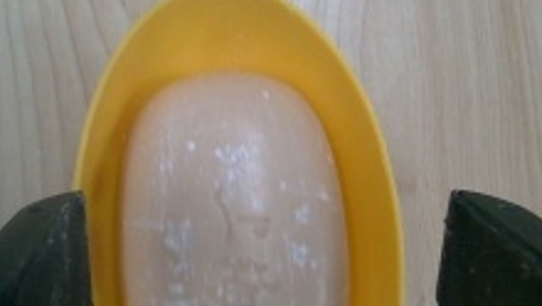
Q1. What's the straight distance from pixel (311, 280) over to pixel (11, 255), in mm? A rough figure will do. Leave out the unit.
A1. 73

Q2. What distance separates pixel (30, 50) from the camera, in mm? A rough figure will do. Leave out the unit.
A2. 172

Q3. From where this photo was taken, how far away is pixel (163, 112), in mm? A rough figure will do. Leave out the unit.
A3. 127

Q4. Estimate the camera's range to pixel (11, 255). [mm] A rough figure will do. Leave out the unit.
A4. 70

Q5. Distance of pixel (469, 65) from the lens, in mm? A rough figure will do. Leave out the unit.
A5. 200

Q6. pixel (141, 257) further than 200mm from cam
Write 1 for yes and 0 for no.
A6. 0

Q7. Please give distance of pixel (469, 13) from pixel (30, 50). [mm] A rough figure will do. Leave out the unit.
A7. 153

